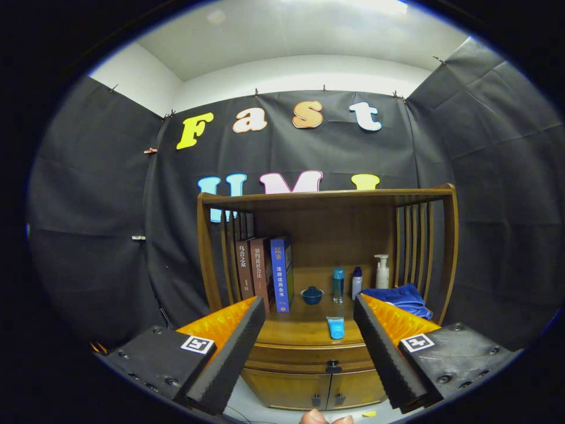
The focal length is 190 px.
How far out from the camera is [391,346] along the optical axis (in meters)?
0.058

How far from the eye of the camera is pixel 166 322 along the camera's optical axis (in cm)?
99.4

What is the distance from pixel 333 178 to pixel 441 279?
0.811 m

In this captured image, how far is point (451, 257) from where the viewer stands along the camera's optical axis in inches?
11.30

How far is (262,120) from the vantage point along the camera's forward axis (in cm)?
117.2

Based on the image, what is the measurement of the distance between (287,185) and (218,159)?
1.628ft

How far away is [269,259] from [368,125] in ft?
3.721

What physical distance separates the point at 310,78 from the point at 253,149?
967 mm

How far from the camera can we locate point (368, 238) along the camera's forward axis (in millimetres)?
650

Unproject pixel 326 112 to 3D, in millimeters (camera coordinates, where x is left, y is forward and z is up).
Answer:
(-270, 1123, 777)

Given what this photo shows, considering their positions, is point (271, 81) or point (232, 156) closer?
point (232, 156)

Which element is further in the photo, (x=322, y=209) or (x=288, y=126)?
(x=288, y=126)

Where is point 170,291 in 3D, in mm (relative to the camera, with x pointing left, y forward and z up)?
(788, 1045, -592)

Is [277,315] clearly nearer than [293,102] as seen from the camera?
Yes

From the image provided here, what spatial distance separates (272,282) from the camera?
0.588 metres

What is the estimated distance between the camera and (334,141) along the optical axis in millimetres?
1061

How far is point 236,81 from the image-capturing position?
1360 millimetres
